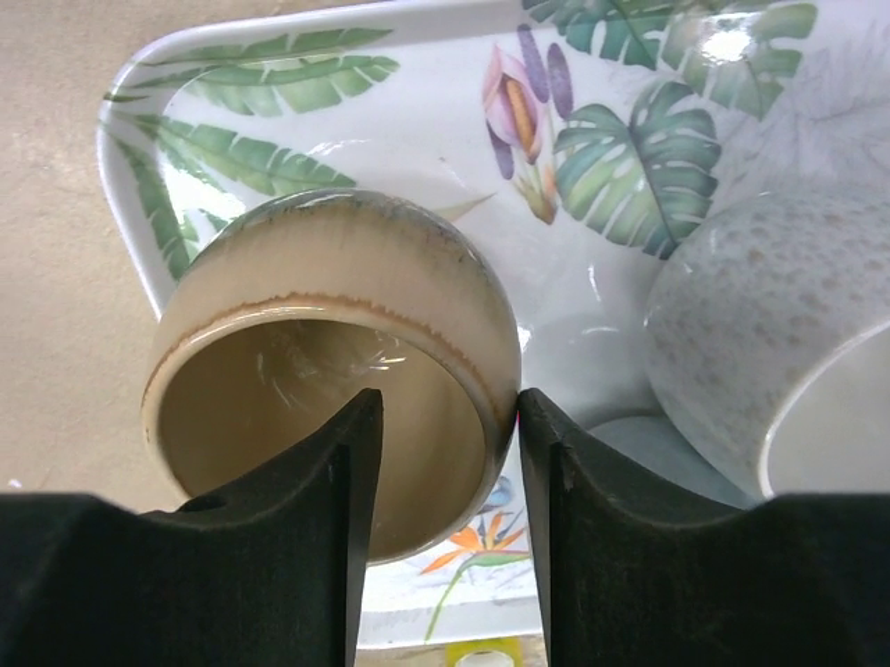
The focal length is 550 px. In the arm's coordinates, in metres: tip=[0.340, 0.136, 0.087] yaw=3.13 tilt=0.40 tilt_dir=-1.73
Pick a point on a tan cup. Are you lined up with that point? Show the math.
Tan cup: pixel (328, 295)
Going straight down, the gripper lands at: (440, 294)
Error right in the image ≈ -0.025 m
Error up in the image ≈ 0.040 m
Image right, in the arm's axes = (cos(yaw), sin(yaw)) = (cos(3.13), sin(3.13)) = (-1.000, 0.012)
Image up, in the arm's axes = (-sin(yaw), cos(yaw)) = (-0.012, -1.000)
Move = error right × image right + error up × image up = -0.025 × (-1.000, 0.012) + 0.040 × (-0.012, -1.000) = (0.025, -0.040) m
New position = tip + move = (0.340, 0.136) + (0.025, -0.040) = (0.365, 0.096) m
Distance to move = √(0.025² + (-0.040)²) = 0.047 m
Lined up (within 0.02 m)? 0.047 ≥ 0.02, so no
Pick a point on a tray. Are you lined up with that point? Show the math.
Tray: pixel (576, 131)
Going straight down, the gripper lands at: (440, 294)
Error right in the image ≈ 0.046 m
Error up in the image ≈ 0.060 m
Image right, in the arm's axes = (cos(yaw), sin(yaw)) = (cos(3.13), sin(3.13)) = (-1.000, 0.012)
Image up, in the arm's axes = (-sin(yaw), cos(yaw)) = (-0.012, -1.000)
Move = error right × image right + error up × image up = 0.046 × (-1.000, 0.012) + 0.060 × (-0.012, -1.000) = (-0.047, -0.059) m
New position = tip + move = (0.340, 0.136) + (-0.047, -0.059) = (0.293, 0.077) m
Distance to move = √((-0.047)² + (-0.059)²) = 0.075 m
Lined up (within 0.02 m)? 0.075 ≥ 0.02, so no
